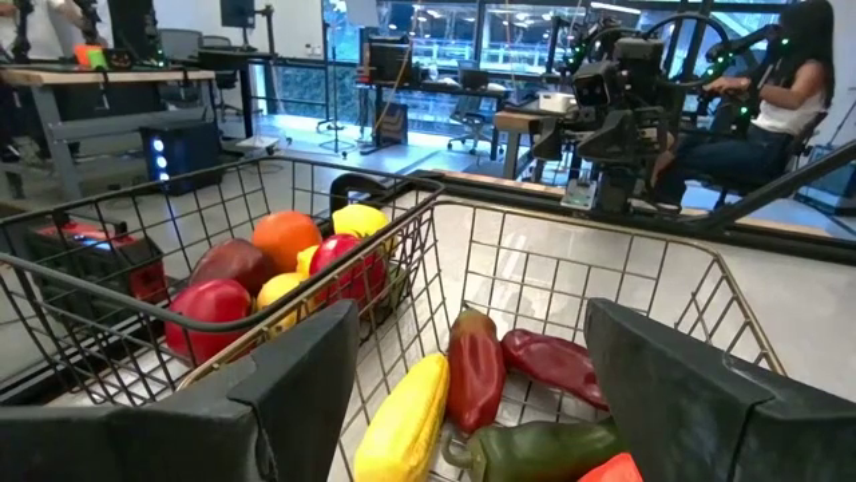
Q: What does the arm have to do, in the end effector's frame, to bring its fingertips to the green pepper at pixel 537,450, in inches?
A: right by 2.0 / down by 5.6 / forward by 3.8
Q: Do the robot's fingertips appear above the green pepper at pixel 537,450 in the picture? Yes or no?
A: yes
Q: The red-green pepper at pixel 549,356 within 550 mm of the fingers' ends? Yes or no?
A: yes
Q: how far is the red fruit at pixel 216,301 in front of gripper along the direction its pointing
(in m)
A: 0.193
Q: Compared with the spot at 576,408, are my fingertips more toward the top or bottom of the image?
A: top
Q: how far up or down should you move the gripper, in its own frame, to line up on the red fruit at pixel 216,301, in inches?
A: down by 3.8
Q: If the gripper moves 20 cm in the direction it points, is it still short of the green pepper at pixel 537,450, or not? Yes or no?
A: no
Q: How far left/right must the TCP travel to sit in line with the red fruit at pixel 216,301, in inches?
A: left by 6.8
